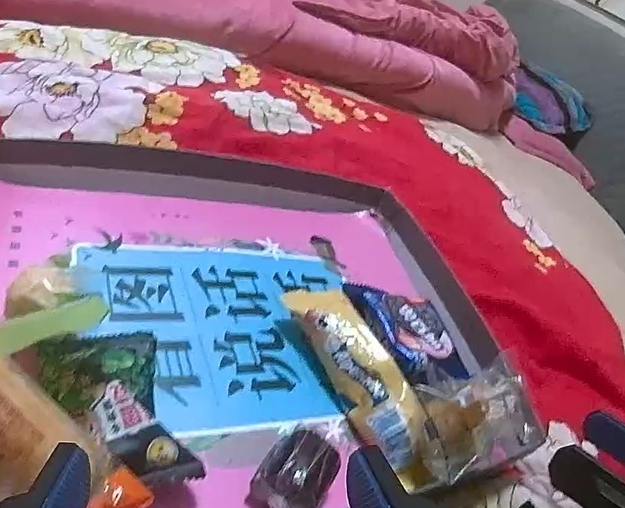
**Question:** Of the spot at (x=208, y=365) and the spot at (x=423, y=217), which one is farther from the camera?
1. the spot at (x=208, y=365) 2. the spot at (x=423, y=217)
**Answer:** 2

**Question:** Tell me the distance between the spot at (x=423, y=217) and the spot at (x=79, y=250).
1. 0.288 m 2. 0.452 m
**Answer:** 1

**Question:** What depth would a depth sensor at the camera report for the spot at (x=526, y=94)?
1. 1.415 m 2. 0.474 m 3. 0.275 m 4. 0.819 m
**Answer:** 1

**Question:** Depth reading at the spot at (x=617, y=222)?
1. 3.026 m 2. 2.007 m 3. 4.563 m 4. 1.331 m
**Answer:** 4

